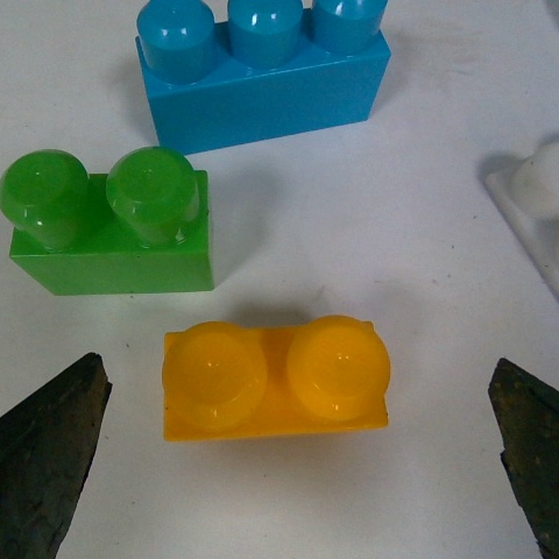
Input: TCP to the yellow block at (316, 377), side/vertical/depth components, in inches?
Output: right: 0.3 / down: 0.4 / forward: 0.4
